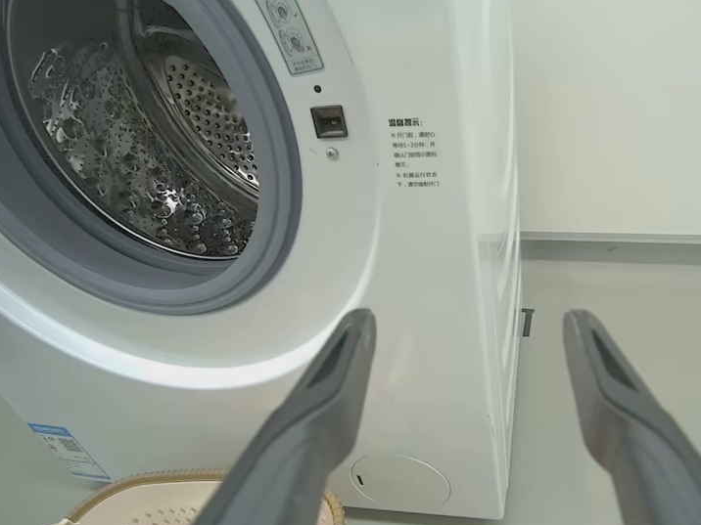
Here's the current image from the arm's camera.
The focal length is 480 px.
1. Need the closer of the point at (663, 192) and the point at (474, 463) to the camera. Answer in a sentence.
The point at (474, 463) is closer to the camera.
2. For this image, determine the depth of the point at (547, 118). (Unit: cm) Answer in a sentence.
I'd say 75.6 cm.
3. Work out how far the point at (149, 101) is from the camera's viewpoint. (Unit: cm) Tell me briefly.
Looks like 74.1 cm.
4. The point at (326, 367) is how far from the point at (633, 222), in cm? Tell me briefly.
Close to 87.4 cm.
5. Tell me the distance from the viewpoint to the point at (633, 222). (Unit: cm) Tell me briefly.
Around 79.4 cm.
6. I need to know: is the point at (100, 192) over 30 cm from the camera? (yes/no)
Yes
7. In the actual world, the point at (547, 118) is how far from the point at (663, 192), in cm? Answer in a sentence.
It's about 24.0 cm.
